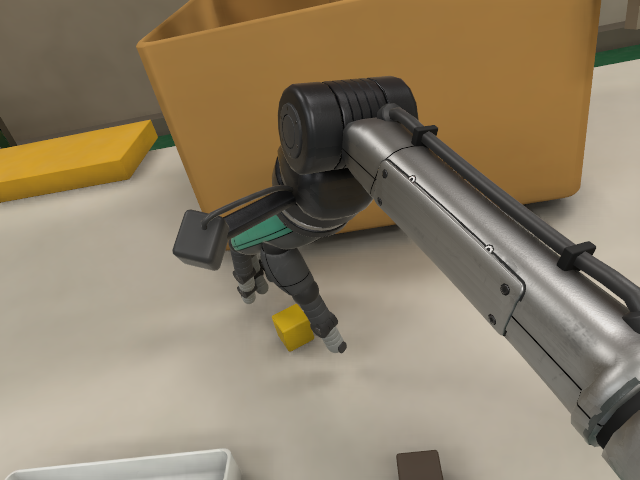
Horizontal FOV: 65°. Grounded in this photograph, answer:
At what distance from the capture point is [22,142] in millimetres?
3541

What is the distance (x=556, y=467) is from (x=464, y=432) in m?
0.06

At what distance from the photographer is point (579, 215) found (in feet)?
1.78

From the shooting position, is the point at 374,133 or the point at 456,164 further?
the point at 374,133

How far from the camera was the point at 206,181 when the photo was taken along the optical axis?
20.87 inches

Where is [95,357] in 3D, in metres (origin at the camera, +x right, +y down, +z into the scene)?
(-0.231, 0.121, 0.513)

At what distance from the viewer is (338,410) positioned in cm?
40.2

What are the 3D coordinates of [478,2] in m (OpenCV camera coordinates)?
(0.136, -0.203, 0.426)

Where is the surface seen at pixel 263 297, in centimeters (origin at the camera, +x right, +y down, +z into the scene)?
(-6.1, 6.2, 53.7)

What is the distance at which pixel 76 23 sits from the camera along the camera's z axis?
317.1cm

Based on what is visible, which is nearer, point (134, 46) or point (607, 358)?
point (607, 358)

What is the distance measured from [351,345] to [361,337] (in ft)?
0.04

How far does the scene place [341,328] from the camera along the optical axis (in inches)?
18.74

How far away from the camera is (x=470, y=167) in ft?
0.68

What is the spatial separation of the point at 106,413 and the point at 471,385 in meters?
0.32

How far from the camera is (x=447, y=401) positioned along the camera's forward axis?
1.277 ft

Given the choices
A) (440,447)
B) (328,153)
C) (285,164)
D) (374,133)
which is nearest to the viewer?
(374,133)

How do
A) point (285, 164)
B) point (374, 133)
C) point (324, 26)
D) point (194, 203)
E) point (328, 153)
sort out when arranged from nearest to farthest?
point (374, 133)
point (328, 153)
point (285, 164)
point (324, 26)
point (194, 203)

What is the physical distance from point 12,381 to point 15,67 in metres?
3.56

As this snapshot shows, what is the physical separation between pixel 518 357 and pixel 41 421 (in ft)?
1.40

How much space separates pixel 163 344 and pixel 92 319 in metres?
0.12

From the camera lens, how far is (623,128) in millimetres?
674

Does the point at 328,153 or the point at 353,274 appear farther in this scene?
the point at 353,274
